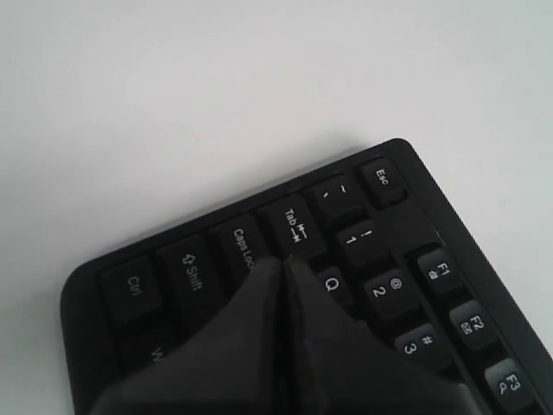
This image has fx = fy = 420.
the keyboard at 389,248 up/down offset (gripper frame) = Up: 2 millimetres.
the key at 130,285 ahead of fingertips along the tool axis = 21 millimetres.
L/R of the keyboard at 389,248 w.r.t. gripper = Right.
